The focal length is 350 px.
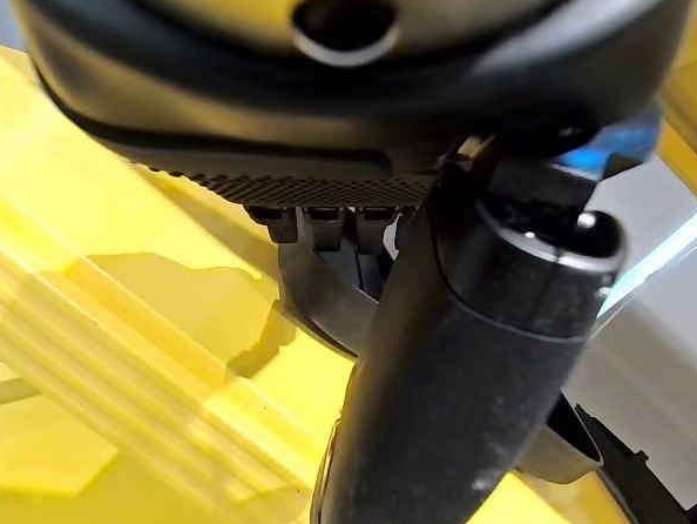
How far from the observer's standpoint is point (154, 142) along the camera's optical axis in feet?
0.203

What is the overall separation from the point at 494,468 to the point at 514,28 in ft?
0.225

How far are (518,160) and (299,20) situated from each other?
0.111ft

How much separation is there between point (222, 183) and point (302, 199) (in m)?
0.022

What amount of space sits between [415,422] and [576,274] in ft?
0.116

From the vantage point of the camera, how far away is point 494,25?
0.145 feet

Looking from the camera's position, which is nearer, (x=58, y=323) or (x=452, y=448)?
(x=452, y=448)

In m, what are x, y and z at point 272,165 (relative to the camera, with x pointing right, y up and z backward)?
(-0.014, 0.017, -0.065)

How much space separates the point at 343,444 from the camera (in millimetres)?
77

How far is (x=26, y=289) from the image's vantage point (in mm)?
127

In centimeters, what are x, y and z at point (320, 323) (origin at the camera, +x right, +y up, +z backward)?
(-1.5, -3.4, -19.6)

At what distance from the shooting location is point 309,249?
0.601ft

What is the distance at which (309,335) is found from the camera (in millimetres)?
191

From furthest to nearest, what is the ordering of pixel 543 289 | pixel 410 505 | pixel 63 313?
pixel 63 313 > pixel 410 505 > pixel 543 289

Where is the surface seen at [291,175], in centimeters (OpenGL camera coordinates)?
(-1.1, 1.7, -7.3)

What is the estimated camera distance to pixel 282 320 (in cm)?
18.9

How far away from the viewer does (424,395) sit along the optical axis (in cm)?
5.9

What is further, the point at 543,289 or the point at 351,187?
the point at 351,187

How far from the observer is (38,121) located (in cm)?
20.4

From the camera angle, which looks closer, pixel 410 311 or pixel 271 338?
pixel 410 311

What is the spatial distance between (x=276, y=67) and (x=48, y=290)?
12.7 cm

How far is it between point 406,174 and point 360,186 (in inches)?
0.63

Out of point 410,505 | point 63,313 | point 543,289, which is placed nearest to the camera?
point 543,289
